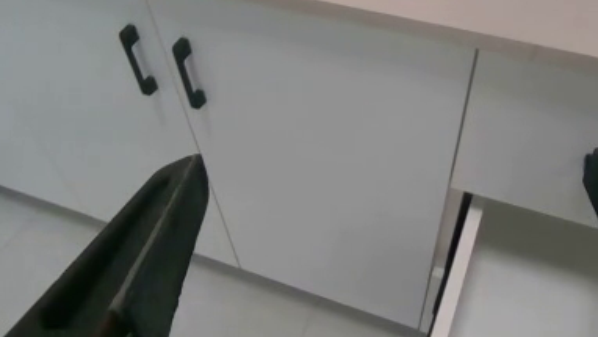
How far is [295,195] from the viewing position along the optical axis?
808 mm

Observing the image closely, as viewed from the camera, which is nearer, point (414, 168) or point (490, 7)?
point (490, 7)

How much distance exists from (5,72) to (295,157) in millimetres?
514

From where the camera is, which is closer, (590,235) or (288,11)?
(288,11)

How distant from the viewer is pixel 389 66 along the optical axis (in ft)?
1.831

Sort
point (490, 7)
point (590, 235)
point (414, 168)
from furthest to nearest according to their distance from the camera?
1. point (590, 235)
2. point (414, 168)
3. point (490, 7)

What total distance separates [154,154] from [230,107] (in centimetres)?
23.2

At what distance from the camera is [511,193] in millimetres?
612

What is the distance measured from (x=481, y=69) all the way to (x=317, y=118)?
0.740 feet

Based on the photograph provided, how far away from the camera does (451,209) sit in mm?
687

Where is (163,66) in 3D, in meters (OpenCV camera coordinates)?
(-0.179, -0.135, 0.722)

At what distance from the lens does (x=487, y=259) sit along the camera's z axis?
77.3 cm

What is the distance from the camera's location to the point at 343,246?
2.807ft

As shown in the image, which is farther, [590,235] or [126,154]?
[126,154]

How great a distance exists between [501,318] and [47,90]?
0.786 meters

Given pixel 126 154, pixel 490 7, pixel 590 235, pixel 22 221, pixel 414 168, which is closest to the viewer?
pixel 490 7

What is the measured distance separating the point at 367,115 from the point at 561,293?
40.7 centimetres

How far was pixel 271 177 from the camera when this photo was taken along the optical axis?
0.801m

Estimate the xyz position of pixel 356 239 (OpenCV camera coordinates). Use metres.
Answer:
(0.089, 0.111, 0.826)

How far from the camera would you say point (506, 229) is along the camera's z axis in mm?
804

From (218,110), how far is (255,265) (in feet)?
1.320

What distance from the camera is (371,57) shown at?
1.833ft

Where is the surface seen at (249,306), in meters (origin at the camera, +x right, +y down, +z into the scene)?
(-0.109, 0.299, 1.146)
